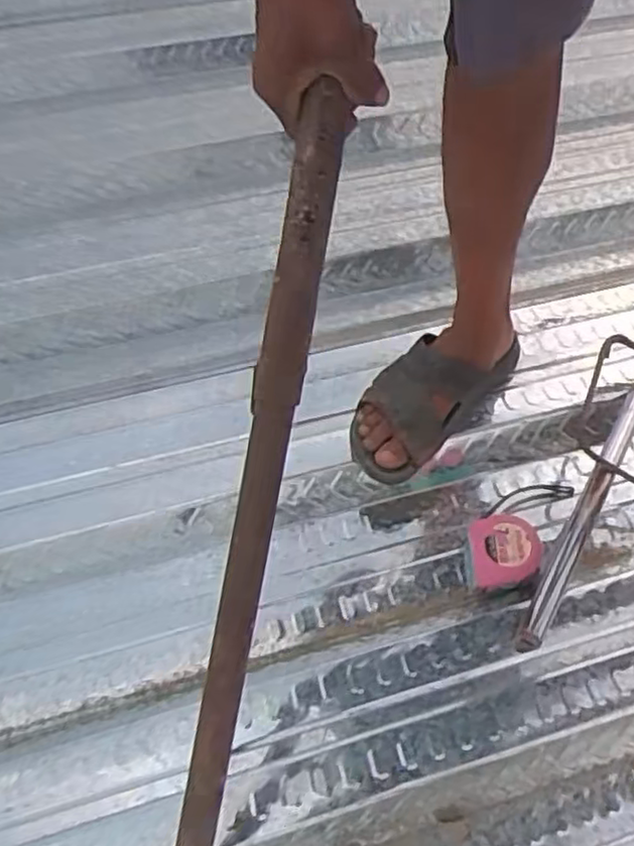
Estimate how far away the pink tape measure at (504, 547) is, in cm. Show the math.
Edges: (504, 513), (504, 590)
Physical span ≈ 8.4 cm
Span in the image = 590 - 513 = 77 px
Focal length ≈ 690 px
Depth = focal length × physical span / span in the image = 690 × 8.4 / 77 = 75.3 cm
